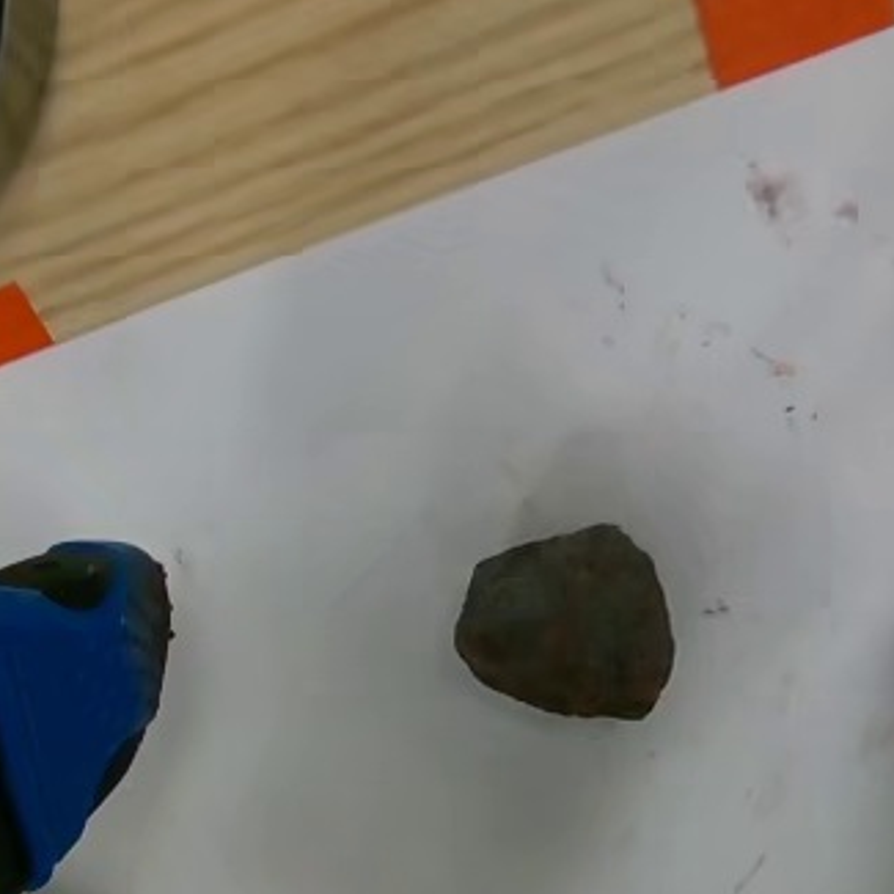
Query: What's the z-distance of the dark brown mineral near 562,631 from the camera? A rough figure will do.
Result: Estimated at 12 cm.
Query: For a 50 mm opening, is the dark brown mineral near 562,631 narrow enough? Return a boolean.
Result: True
